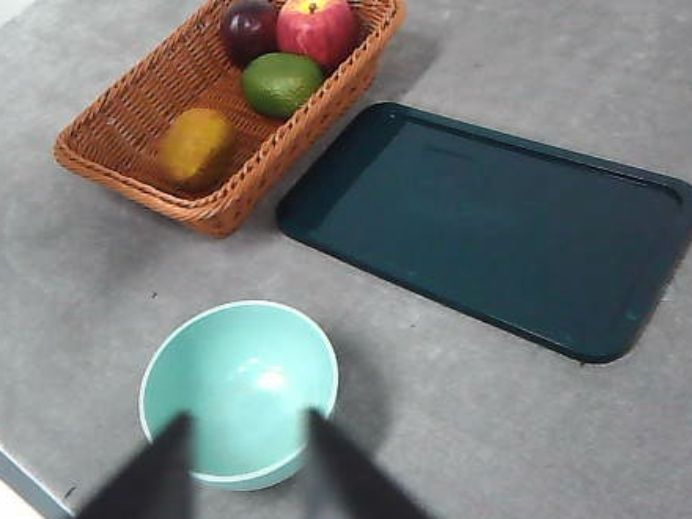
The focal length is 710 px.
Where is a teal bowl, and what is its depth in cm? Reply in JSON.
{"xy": [244, 365], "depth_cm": 46.3}
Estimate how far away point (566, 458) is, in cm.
39.8
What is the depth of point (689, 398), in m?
0.403
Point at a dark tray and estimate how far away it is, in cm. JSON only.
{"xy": [552, 244], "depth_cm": 48.6}
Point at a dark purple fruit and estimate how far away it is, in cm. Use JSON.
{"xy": [249, 27], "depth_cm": 63.6}
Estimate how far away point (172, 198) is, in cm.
52.0
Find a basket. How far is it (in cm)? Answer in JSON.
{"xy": [109, 145], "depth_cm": 63.0}
